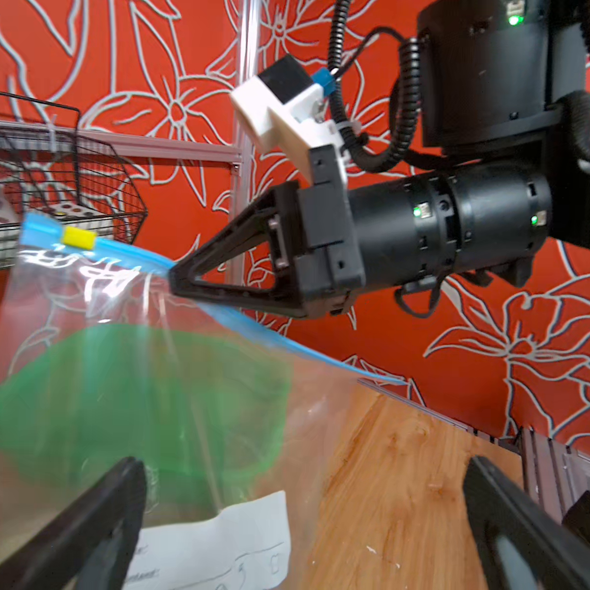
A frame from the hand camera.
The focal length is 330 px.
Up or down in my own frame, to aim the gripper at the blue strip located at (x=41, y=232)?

Move up.

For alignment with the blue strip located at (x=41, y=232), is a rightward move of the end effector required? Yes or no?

no

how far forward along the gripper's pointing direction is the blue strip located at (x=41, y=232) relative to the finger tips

3.6 in ahead.

